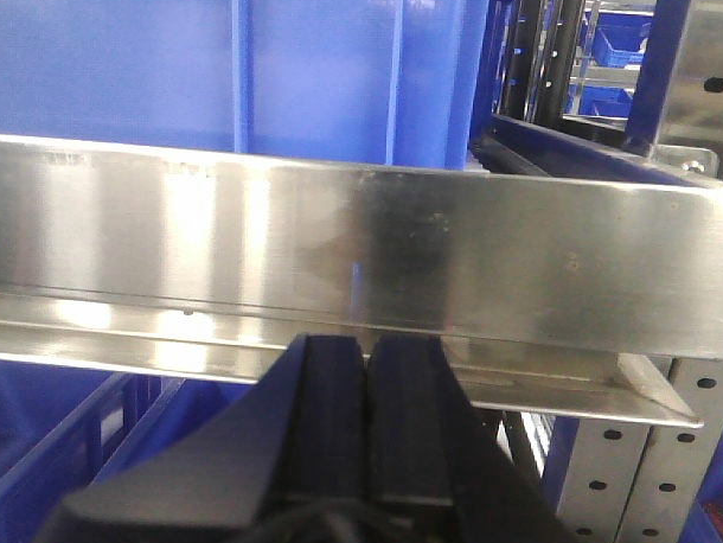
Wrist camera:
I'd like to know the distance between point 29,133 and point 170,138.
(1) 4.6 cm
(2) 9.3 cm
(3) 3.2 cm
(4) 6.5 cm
4

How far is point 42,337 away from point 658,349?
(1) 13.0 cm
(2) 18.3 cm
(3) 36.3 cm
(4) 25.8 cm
4

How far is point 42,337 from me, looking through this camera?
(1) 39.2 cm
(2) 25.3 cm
2

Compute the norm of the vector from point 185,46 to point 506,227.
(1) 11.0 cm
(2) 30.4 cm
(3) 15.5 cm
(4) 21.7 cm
3

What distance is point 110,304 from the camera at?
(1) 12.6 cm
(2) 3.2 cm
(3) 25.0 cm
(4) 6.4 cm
3

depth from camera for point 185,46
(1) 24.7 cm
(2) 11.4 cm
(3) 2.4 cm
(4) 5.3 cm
1

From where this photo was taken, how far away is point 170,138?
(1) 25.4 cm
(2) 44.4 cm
1

